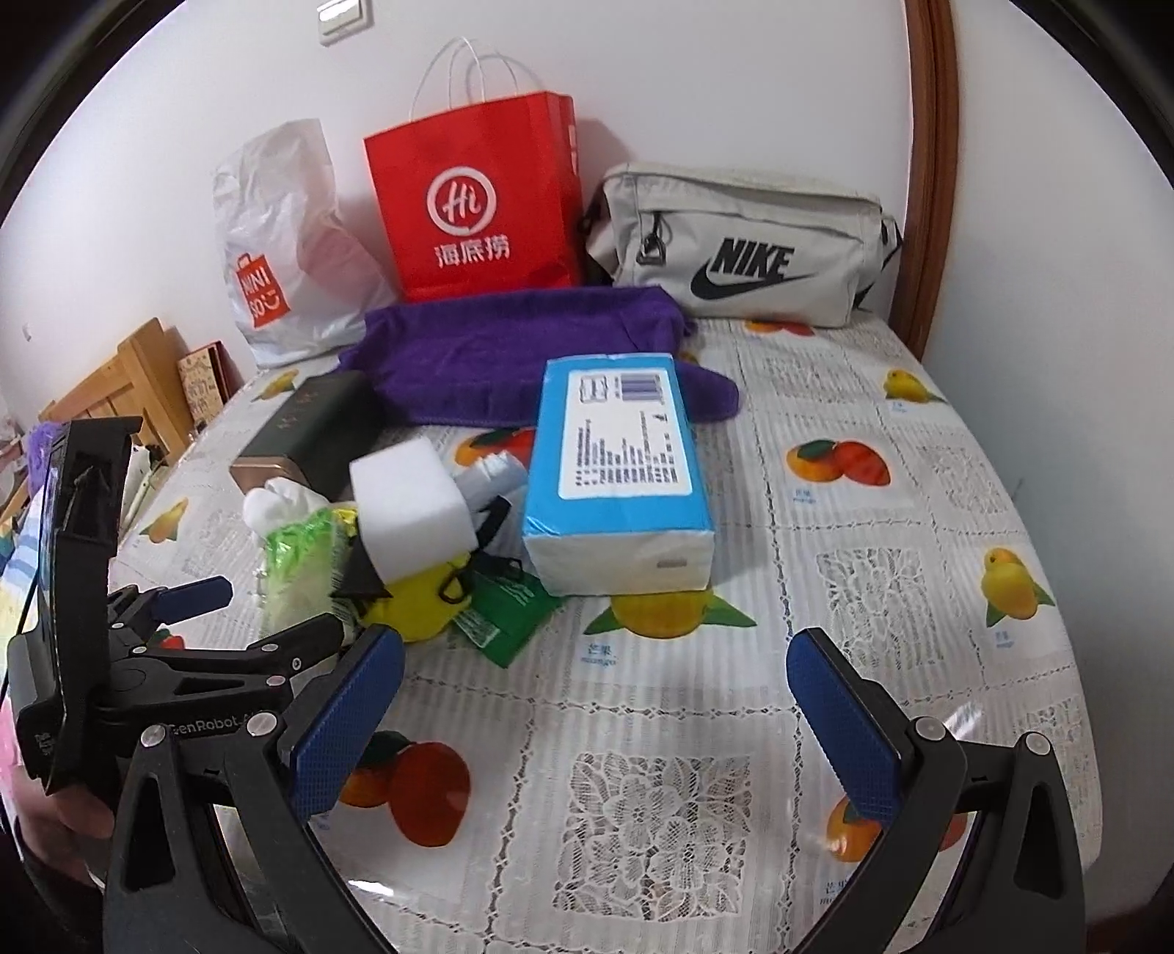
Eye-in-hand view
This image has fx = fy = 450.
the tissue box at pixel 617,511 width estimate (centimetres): 8.4
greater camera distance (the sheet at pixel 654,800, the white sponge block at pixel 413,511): white sponge block
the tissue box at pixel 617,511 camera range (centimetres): 20.6
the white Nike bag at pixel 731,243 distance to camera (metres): 0.411
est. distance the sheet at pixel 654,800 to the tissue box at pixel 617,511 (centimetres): 13.1
